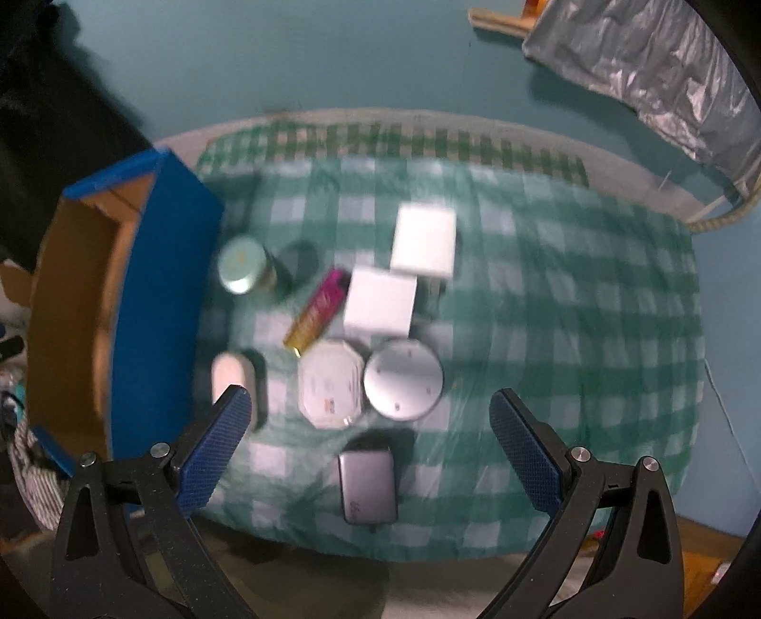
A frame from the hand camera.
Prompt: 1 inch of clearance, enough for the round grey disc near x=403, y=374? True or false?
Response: false

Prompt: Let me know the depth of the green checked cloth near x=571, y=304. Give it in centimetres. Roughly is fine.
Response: 23

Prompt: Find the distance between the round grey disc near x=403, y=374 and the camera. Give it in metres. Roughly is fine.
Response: 0.20

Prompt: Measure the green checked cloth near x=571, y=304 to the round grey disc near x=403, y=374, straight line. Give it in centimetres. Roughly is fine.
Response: 17

